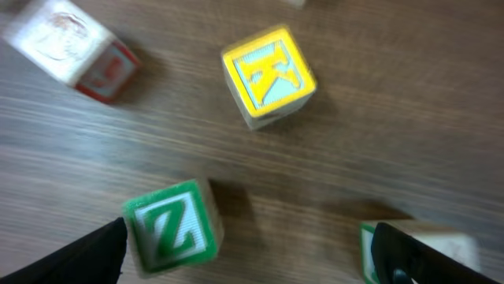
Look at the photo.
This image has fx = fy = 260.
### The yellow-faced cube @ (270, 79) — how much sideways and how much up or down to line up?
0 inches to the right, then 2 inches up.

### Give me the range from the camera to the yellow-faced cube @ (270, 79).
Approximately 4 inches.

